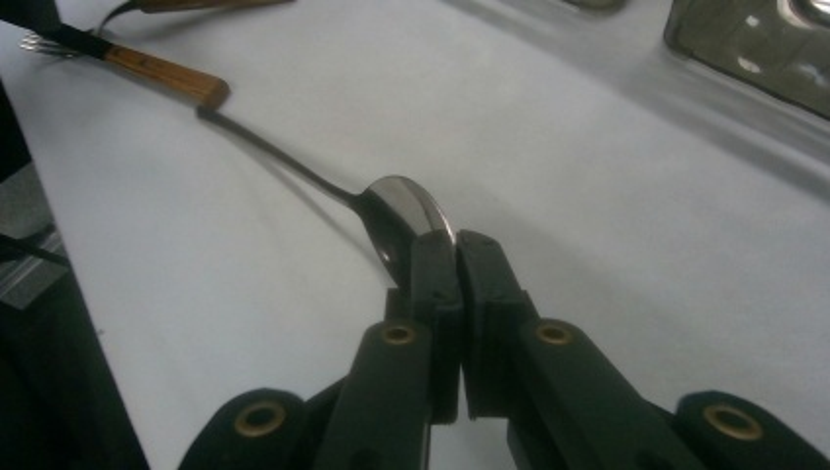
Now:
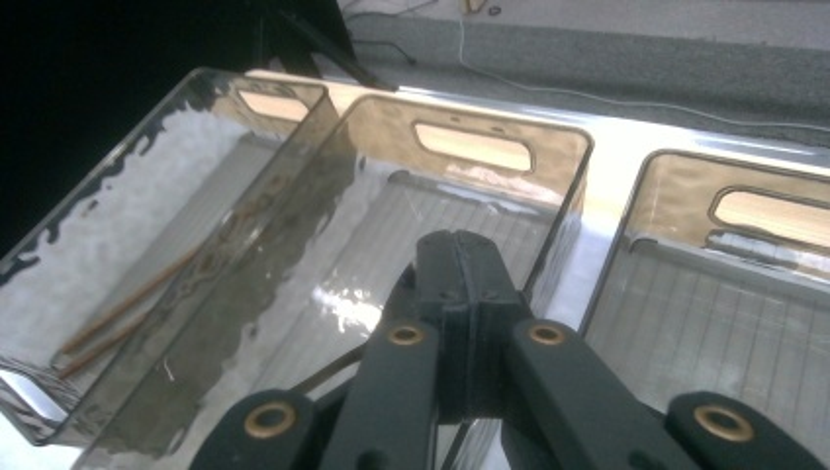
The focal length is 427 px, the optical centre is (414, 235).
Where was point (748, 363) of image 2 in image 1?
out of view
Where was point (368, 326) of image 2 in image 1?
out of view
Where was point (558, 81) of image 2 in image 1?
out of view
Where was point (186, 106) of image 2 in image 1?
out of view
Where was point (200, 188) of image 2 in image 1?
out of view
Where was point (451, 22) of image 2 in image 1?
out of view
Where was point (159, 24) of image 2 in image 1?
out of view
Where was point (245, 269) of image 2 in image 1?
out of view
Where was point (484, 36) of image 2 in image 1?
out of view
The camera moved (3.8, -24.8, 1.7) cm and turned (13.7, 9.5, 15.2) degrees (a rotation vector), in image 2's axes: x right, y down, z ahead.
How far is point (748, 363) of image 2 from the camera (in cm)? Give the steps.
In image 1: out of view, so can't triangulate
Estimated depth ~ 21.4 cm
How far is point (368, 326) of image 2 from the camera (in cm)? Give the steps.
In image 1: out of view, so can't triangulate
Estimated depth ~ 27.5 cm
